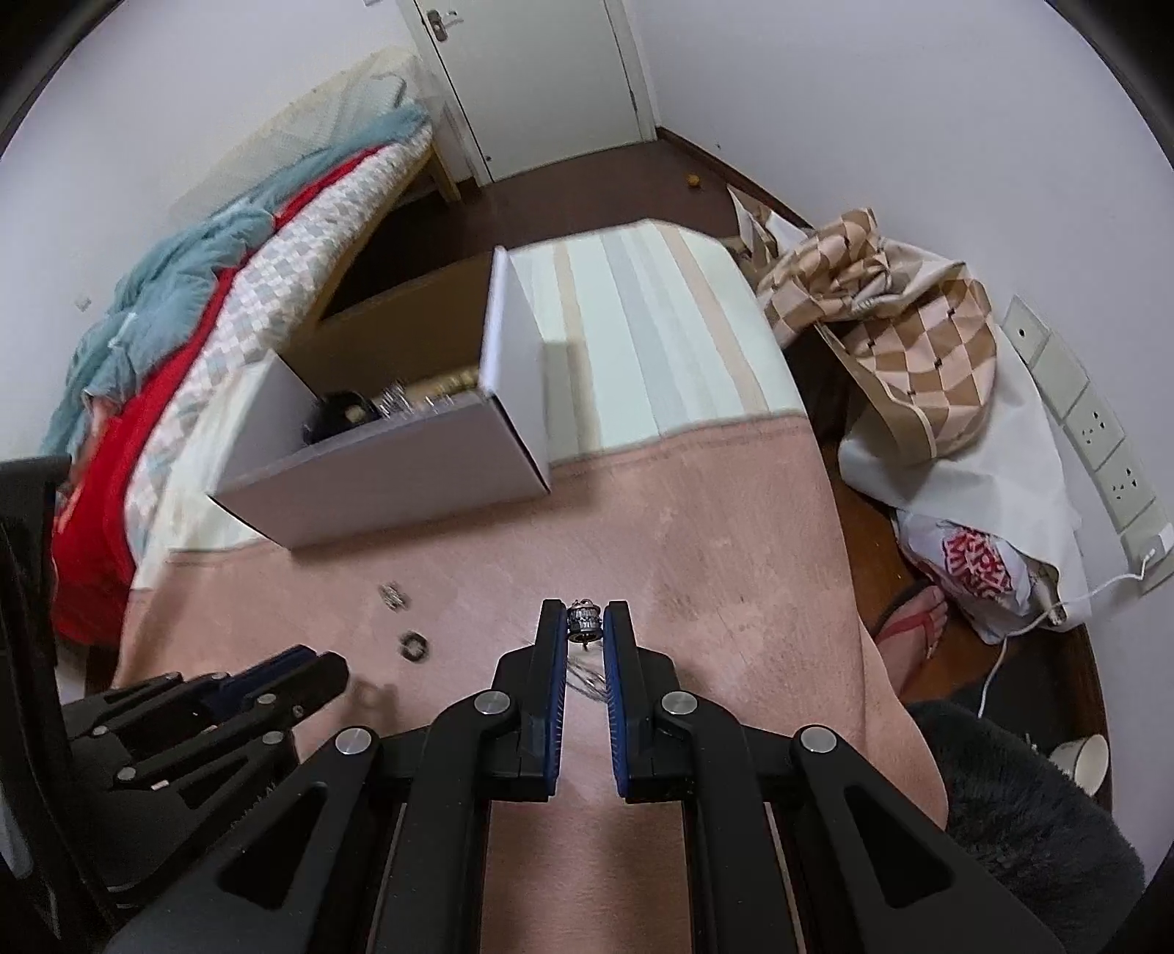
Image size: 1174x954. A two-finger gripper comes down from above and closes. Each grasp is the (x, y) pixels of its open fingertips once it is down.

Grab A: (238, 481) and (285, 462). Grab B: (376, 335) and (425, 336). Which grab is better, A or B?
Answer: A

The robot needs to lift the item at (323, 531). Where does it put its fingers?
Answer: [[470, 364], [565, 321]]

